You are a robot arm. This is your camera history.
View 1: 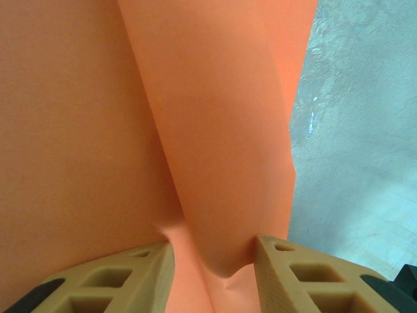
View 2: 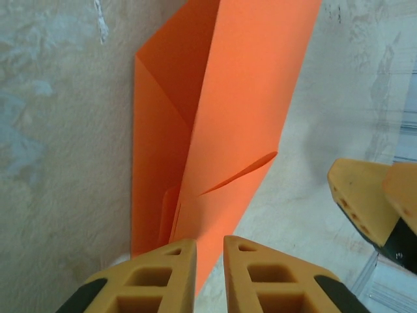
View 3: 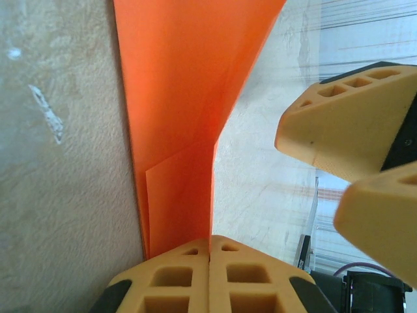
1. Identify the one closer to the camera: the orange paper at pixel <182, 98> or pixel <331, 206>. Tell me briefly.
The orange paper at pixel <182, 98> is in front.
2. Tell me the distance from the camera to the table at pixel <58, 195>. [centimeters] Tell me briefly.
The camera is 5 centimetres from the table at pixel <58, 195>.
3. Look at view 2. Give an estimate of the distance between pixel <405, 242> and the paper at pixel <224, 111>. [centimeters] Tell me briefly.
They're about 17 centimetres apart.
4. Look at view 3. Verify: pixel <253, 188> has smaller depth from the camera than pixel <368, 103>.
Nope
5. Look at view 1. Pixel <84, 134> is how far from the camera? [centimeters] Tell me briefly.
6 centimetres or so.
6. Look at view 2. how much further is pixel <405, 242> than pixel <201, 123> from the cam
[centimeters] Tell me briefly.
By about 9 centimetres.
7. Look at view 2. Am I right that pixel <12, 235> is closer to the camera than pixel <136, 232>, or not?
Yep
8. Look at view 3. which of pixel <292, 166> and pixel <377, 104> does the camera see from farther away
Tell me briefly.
It's pixel <292, 166>.
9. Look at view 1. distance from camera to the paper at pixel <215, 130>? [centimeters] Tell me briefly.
I'd estimate 8 centimetres.
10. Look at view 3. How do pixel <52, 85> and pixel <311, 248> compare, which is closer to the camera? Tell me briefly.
Pretty sure it's pixel <52, 85>.
